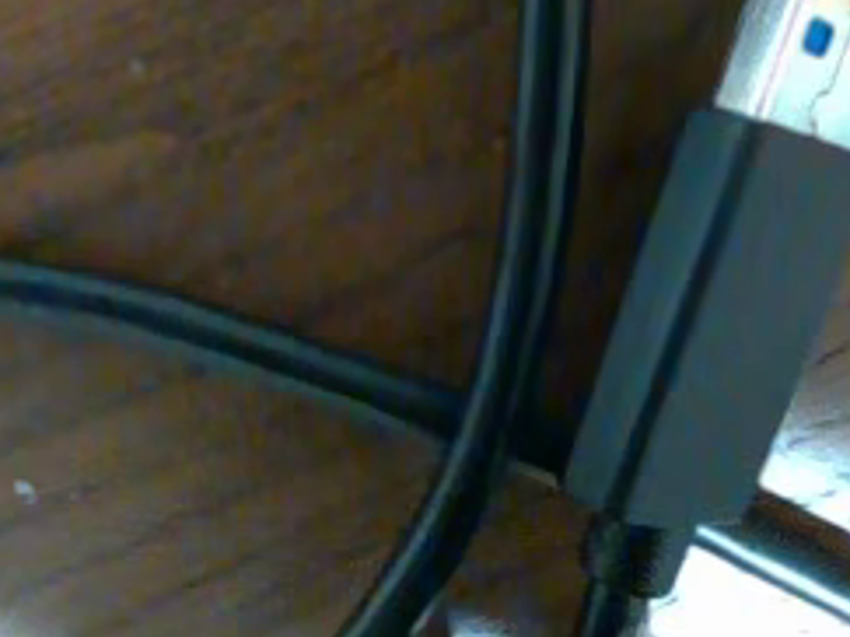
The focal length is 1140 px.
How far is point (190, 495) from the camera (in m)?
0.090
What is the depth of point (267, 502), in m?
0.090
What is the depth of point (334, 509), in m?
0.091
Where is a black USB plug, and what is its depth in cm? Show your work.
Position in the image: (764, 204)
Endpoints: (658, 200), (839, 264)
Apparent size = √((839 − 658)² + (264 − 200)²) = 192 px
True size ≈ 1.3 cm
Depth = focal length × true size ÷ apparent size = 1140 × 1.3 ÷ 192 = 7.7 cm
